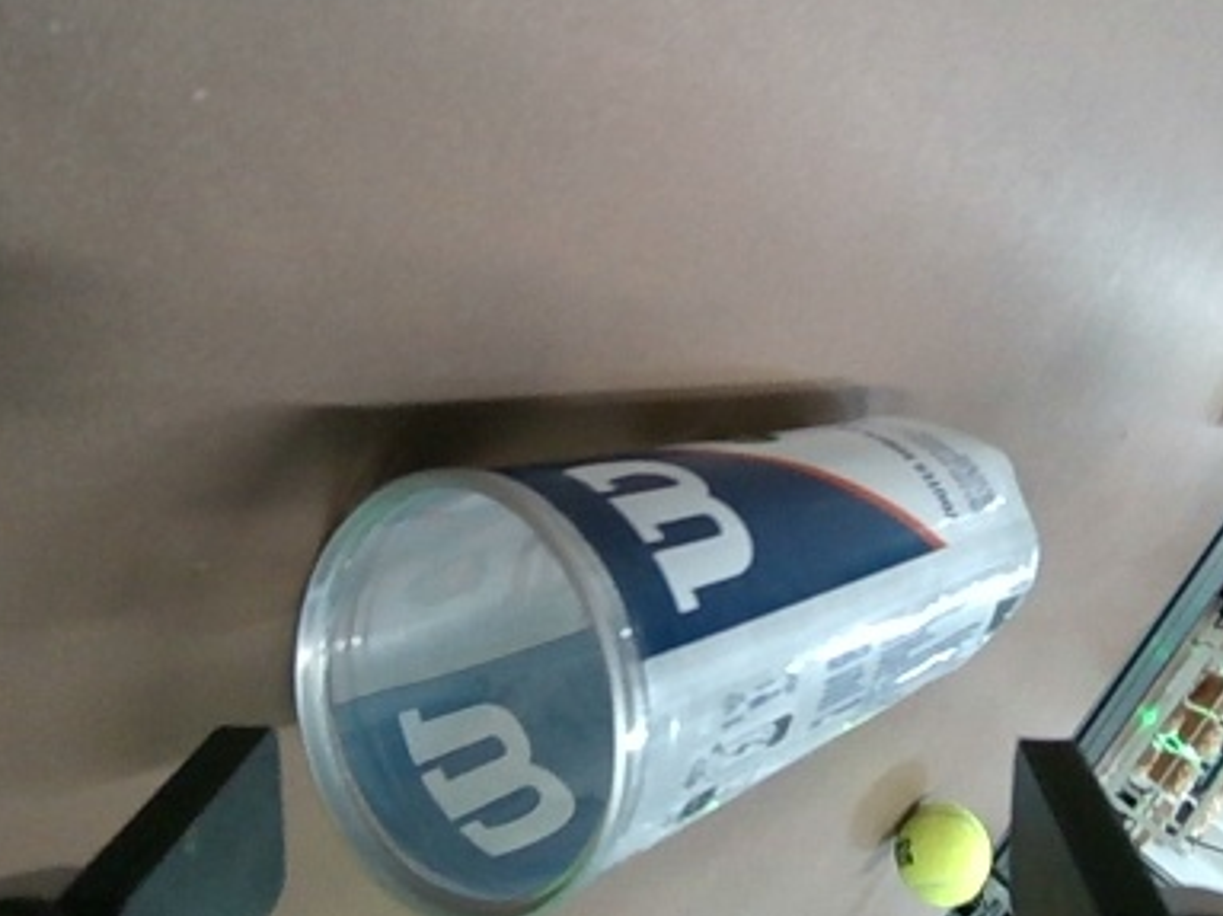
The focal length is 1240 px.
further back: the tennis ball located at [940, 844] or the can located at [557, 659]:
tennis ball
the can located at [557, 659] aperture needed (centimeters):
6.9
